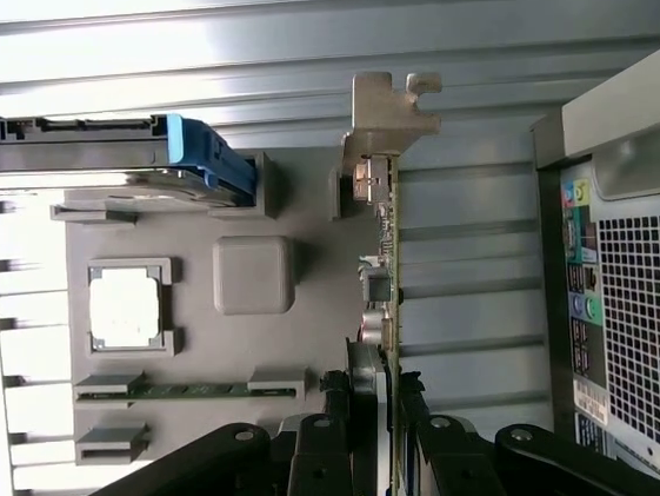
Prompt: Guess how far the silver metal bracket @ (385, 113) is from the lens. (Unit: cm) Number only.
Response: 12.5

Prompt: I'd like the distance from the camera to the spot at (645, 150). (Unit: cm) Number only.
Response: 21.3

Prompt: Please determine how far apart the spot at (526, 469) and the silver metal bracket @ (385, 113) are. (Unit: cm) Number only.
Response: 9.2

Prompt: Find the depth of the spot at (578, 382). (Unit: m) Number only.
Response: 0.293

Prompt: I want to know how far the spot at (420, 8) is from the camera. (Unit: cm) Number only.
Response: 31.2

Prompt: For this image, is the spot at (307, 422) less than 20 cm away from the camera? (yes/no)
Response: Yes

